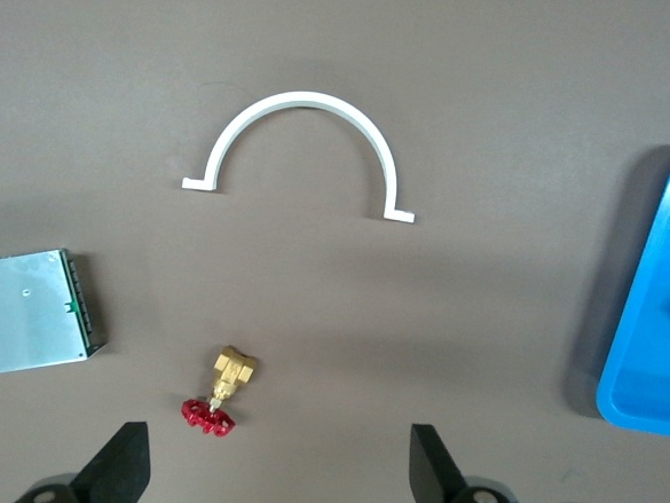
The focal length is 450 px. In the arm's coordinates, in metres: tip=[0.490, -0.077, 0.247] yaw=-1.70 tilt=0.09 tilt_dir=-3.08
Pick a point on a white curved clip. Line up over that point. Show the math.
White curved clip: at (289, 100)
Going straight down, the gripper lands at: (291, 299)
Gap right in the picture ~ 0.002 m
Gap up in the picture ~ 0.171 m
Picture right, in the arm's axes = (cos(yaw), sin(yaw)) = (cos(-1.70), sin(-1.70)) = (-0.129, -0.992)
Picture up, in the arm's axes = (-sin(yaw), cos(yaw)) = (0.992, -0.129)
Move = gap right * picture right + gap up * picture up = 0.002 * (-0.129, -0.992) + 0.171 * (0.992, -0.129) = (0.169, -0.024) m
New position = tip + move = (0.490, -0.077) + (0.169, -0.024) = (0.659, -0.101) m
Distance to move = sqrt(0.169**2 + (-0.024)**2) = 0.171 m
Lined up before the move (within 0.02 m)? 0.171 >= 0.02, so no
